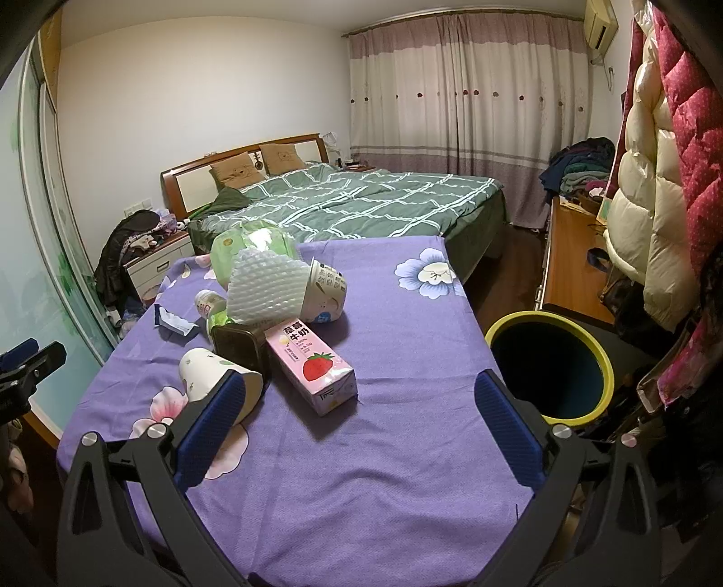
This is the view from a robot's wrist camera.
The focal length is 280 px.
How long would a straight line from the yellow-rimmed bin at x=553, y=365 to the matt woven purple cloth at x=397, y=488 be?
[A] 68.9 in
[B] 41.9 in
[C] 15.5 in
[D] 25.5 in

C

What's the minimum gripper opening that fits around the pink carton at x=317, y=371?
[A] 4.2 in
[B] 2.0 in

B

